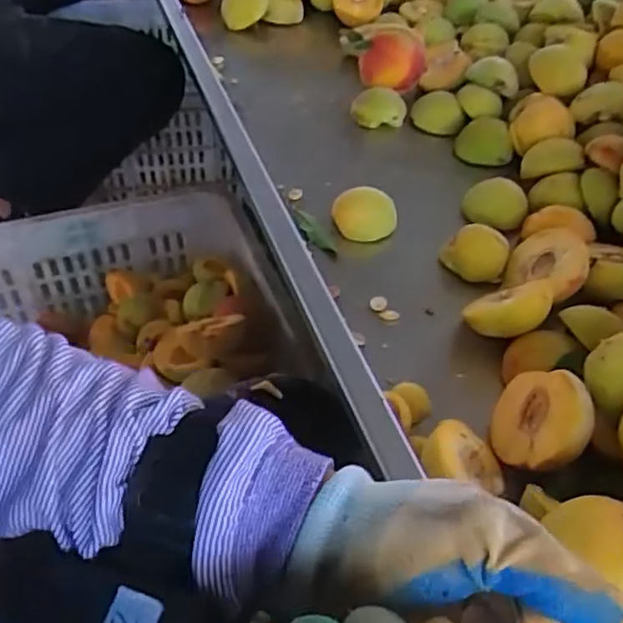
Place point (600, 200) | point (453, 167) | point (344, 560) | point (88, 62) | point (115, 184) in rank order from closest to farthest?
point (344, 560) → point (600, 200) → point (453, 167) → point (88, 62) → point (115, 184)

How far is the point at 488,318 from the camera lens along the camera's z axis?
472 mm

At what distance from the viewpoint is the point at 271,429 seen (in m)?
0.278

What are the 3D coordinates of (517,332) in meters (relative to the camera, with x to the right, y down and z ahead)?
(0.146, 0.015, 0.472)

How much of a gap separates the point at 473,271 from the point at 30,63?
2.389ft

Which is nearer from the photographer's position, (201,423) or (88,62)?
(201,423)

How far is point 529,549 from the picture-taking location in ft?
0.754

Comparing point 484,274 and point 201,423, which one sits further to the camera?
point 484,274

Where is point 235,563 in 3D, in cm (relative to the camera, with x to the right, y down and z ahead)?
(-2.9, 9.7, 25.6)

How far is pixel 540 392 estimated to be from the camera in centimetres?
41.3

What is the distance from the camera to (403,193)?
624 mm

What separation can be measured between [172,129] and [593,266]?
764mm

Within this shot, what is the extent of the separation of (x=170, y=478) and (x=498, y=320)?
285 millimetres

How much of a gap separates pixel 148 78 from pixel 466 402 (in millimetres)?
720

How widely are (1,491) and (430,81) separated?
608mm

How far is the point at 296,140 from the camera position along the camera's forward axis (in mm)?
691

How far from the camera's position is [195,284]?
2.442ft

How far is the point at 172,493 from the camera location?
25.9 centimetres

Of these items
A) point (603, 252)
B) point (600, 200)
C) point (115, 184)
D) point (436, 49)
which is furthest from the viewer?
point (115, 184)

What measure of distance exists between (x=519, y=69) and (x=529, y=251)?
0.820ft

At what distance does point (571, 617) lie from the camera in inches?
8.91

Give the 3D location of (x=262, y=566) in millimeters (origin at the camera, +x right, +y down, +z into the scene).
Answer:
(-19, 98, 256)

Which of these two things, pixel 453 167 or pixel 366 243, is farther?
pixel 453 167
